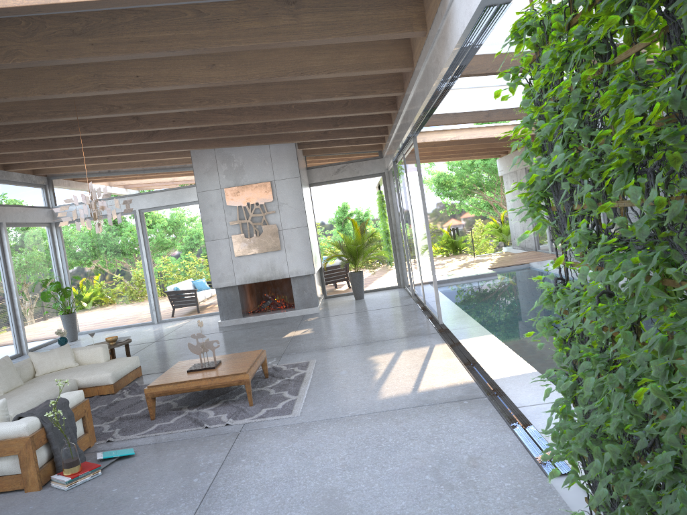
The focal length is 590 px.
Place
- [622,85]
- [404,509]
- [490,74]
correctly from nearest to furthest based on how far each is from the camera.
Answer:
[622,85], [404,509], [490,74]

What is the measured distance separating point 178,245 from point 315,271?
153 inches

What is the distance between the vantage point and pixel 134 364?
7928 millimetres

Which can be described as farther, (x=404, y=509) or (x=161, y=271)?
(x=161, y=271)

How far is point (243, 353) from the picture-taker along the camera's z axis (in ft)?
22.5

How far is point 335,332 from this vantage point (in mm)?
9214

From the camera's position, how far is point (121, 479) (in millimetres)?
4467

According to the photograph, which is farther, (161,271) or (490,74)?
(161,271)

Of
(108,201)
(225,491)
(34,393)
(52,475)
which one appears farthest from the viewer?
(108,201)

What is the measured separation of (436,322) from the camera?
28.9 feet

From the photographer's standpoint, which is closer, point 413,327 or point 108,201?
point 413,327

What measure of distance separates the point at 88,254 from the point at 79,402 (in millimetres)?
9397

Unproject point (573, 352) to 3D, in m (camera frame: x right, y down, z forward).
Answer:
(0.92, 0.38, 2.37)

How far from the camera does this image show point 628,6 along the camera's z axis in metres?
1.63

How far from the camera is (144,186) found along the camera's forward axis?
13.8 metres

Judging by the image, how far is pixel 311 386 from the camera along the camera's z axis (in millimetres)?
6286

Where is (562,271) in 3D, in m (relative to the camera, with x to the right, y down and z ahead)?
(4.59, 0.30, 12.47)

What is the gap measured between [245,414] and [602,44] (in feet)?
15.4

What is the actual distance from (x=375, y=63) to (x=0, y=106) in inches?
189

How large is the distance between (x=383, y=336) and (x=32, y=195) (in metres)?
9.24

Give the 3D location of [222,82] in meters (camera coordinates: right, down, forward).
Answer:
(-1.27, -1.83, 6.22)

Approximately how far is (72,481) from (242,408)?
1729 mm

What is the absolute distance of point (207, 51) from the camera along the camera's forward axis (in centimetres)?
511
